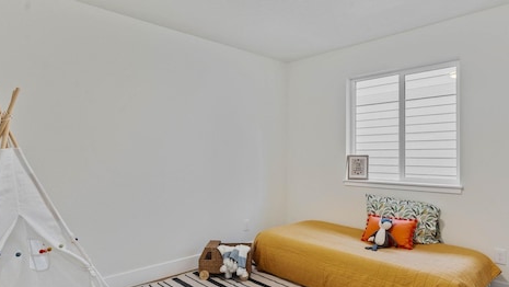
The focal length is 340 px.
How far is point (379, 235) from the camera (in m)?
2.98
